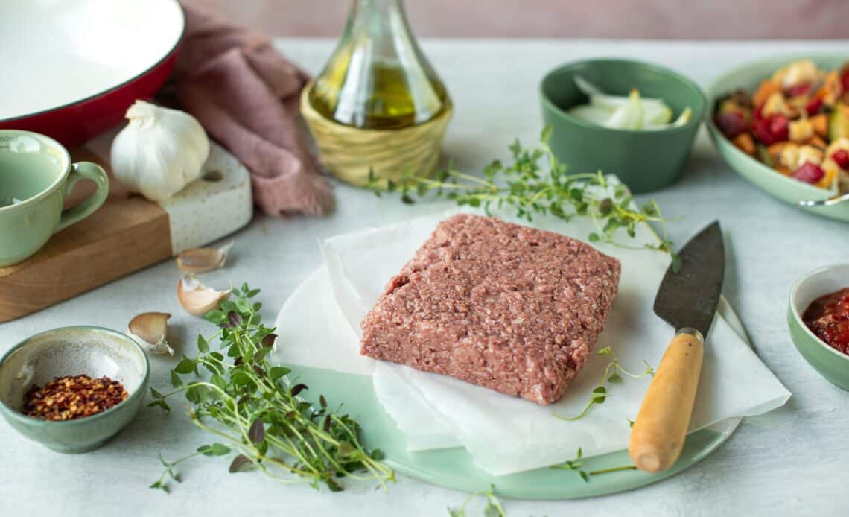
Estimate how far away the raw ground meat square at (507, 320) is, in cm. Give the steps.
Edges: (386, 283), (598, 340)
True span ≈ 12.0 cm
Apparent span = √((598 - 386)² + (340 - 283)²) = 220 px
Focal length ≈ 1260 px
Depth = focal length × true span / apparent span = 1260 × 12.0 / 220 = 68.7 cm
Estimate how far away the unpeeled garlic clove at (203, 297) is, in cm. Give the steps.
Edges: (179, 279), (227, 298)
True span ≈ 3.1 cm
Apparent span = √((227 - 179)² + (298 - 279)²) = 52 px
Depth = focal length × true span / apparent span = 1260 × 3.1 / 52 = 75.1 cm
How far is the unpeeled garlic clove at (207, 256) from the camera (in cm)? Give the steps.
Edges: (175, 260), (229, 252)
True span ≈ 3.4 cm
Apparent span = √((229 - 175)² + (260 - 252)²) = 55 px
Depth = focal length × true span / apparent span = 1260 × 3.4 / 55 = 77.9 cm
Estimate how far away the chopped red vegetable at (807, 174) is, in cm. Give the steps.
Edges: (797, 169), (823, 177)
True span ≈ 1.8 cm
Apparent span = √((823 - 797)² + (177 - 169)²) = 27 px
Depth = focal length × true span / apparent span = 1260 × 1.8 / 27 = 84.0 cm
